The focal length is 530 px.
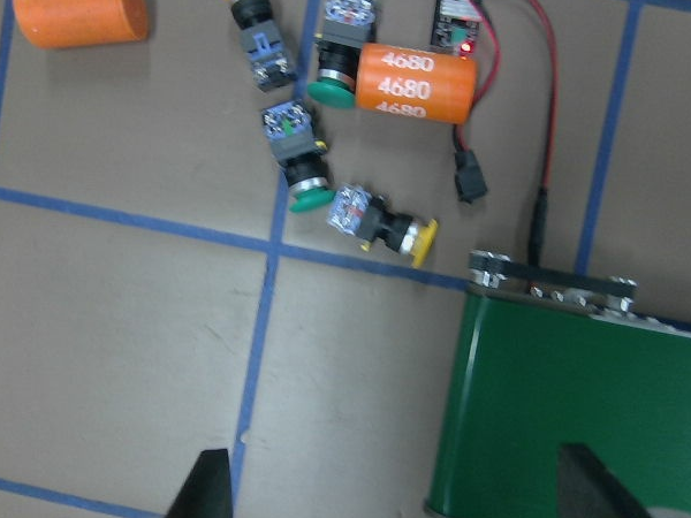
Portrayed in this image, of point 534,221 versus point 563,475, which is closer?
point 563,475

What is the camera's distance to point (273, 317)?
427 mm

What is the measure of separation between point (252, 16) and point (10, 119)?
0.22 m

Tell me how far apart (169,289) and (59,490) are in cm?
19.6

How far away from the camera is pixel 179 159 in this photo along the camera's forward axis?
1.394 ft

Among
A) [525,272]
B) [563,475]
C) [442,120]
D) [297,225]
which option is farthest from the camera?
[297,225]

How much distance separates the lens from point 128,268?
43.1cm

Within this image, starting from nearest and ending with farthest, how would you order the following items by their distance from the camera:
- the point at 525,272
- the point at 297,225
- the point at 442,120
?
the point at 525,272, the point at 442,120, the point at 297,225

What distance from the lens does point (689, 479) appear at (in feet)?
1.15

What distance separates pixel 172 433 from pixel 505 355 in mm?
273

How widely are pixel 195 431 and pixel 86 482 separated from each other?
0.337 feet

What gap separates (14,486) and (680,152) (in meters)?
0.60

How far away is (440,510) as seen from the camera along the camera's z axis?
0.35m

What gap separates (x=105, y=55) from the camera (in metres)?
0.42

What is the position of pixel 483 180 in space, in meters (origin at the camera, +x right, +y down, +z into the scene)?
(0.104, -0.059, 0.403)

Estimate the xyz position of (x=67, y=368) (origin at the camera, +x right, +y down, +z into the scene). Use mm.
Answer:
(-228, 90, 437)

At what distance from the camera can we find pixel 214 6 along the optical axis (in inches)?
16.48

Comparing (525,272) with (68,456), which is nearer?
(525,272)

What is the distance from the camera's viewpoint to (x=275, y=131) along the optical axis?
392 mm

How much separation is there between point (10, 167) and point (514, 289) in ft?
1.32

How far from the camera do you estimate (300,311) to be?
426 mm

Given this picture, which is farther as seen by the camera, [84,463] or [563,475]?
[84,463]

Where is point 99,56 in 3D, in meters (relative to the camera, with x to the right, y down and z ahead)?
(-0.194, -0.160, 0.425)
